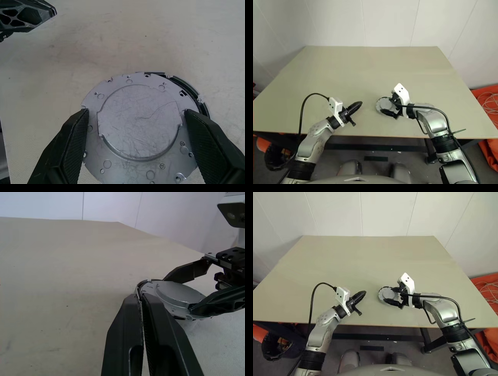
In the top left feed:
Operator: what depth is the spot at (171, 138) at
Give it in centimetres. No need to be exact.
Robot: roughly 9cm
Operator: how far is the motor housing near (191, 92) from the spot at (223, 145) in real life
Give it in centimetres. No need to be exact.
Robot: roughly 6cm
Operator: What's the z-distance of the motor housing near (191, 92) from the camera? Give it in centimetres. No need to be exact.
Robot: roughly 12cm
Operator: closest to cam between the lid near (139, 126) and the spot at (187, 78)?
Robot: the lid near (139, 126)
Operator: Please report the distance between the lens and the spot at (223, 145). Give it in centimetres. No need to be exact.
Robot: roughly 7cm
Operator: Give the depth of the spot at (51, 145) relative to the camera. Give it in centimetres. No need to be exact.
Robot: roughly 7cm
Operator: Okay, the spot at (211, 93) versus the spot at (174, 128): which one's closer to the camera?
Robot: the spot at (174, 128)
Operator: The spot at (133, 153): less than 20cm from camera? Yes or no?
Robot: yes
